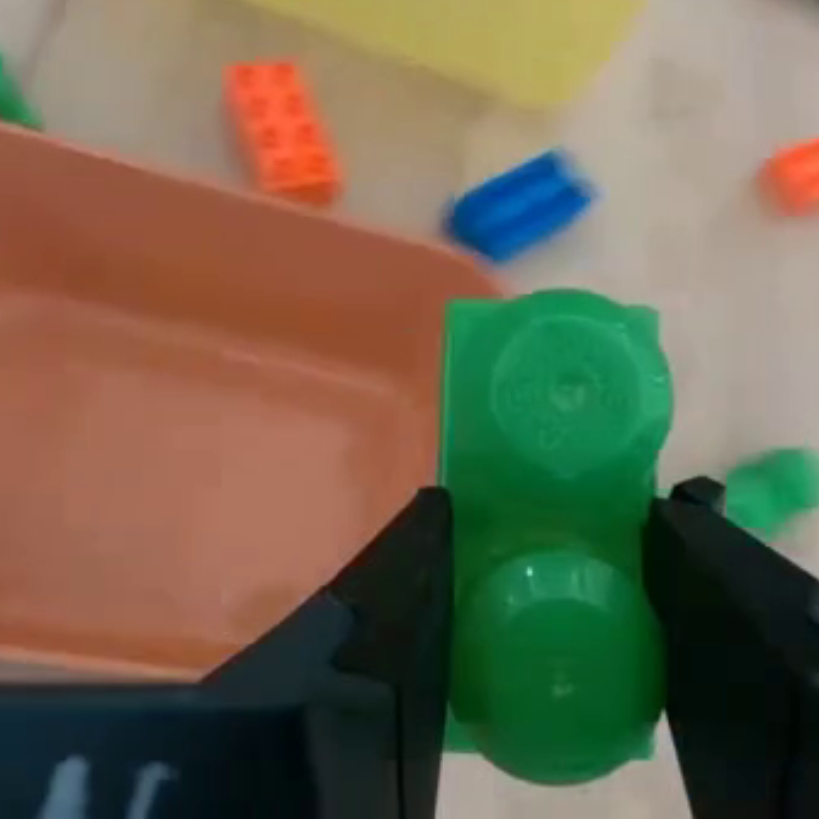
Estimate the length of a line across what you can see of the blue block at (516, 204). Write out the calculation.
True span ≈ 3.4 cm
Edges: (501, 174), (536, 244)
Span in the image = √((536 − 501)² + (244 − 174)²) = 78 px
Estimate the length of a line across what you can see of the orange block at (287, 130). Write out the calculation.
True span ≈ 3.2 cm
Edges: (245, 146), (318, 120)
Span in the image = √((318 − 245)² + (146 − 120)²) = 77 px
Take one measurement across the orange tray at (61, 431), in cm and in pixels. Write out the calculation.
True span ≈ 15.2 cm
Edges: (6, 654), (143, 167)
Span in the image = √((143 − 6)² + (654 − 167)²) = 506 px
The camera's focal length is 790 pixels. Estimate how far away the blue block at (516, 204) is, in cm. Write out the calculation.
Depth = focal length × true span / span in the image = 790 × 3.4 / 78 = 34.4 cm
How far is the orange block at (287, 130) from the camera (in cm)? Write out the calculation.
Depth = focal length × true span / span in the image = 790 × 3.2 / 77 = 32.8 cm
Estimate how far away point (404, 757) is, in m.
0.062
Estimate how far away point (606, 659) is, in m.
0.082
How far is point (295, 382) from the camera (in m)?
0.295
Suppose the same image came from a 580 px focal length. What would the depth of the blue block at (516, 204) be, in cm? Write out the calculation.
Depth = focal length × true span / span in the image = 580 × 3.4 / 78 = 25.3 cm
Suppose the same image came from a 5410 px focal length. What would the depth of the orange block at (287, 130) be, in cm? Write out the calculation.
Depth = focal length × true span / span in the image = 5410 × 3.2 / 77 = 224.8 cm
